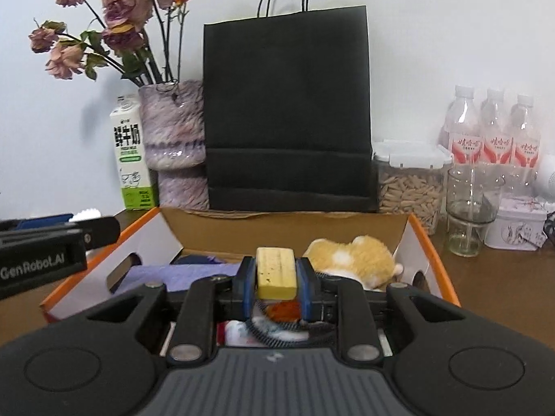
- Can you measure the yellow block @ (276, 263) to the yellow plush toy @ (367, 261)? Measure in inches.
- roughly 7.9 inches
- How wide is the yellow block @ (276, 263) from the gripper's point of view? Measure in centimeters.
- roughly 1.5 centimeters
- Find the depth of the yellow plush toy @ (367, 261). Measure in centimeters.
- roughly 29.4 centimeters
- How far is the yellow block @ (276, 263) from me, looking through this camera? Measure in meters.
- roughly 0.120 meters
